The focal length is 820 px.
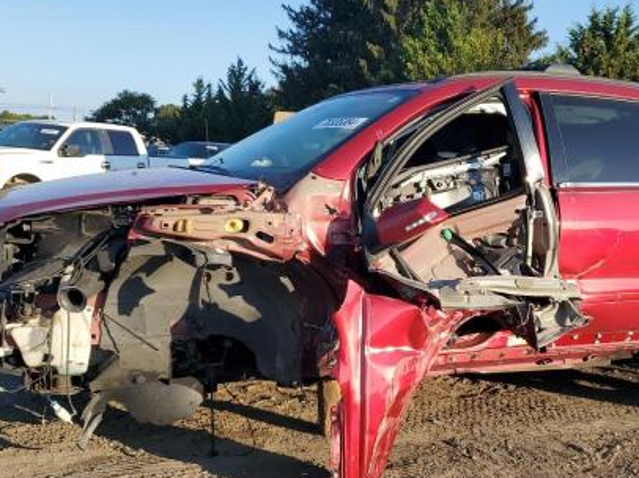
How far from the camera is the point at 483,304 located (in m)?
3.81

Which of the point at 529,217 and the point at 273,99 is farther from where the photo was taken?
the point at 273,99

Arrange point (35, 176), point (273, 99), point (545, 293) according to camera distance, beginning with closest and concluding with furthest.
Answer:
point (545, 293) < point (35, 176) < point (273, 99)

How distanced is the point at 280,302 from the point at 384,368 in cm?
76

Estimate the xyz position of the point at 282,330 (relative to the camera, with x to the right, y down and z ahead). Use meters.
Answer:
(-0.18, 0.46, 4.14)

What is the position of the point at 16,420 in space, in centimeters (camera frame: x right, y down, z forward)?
(-176, 106, 488)

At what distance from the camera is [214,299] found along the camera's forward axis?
13.6 feet

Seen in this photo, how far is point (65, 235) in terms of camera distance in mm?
4146

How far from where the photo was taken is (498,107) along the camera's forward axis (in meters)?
4.62

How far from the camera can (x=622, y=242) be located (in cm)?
453

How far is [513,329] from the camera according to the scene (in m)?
4.24

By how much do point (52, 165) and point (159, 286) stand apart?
11.5 m

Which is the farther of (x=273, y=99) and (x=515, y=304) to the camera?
(x=273, y=99)

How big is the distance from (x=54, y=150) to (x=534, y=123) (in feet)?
39.1

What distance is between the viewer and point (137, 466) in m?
4.20

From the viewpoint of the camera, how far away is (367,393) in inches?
140

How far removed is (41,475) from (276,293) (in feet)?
4.76

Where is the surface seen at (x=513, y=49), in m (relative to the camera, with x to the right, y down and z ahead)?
(10.48, -10.22, 44.04)

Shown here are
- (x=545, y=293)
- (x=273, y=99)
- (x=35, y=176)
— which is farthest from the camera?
(x=273, y=99)

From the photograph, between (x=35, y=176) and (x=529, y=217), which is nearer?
(x=529, y=217)

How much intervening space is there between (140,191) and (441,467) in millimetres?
2020

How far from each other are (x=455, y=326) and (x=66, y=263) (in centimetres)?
191

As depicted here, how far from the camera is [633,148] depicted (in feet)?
15.8
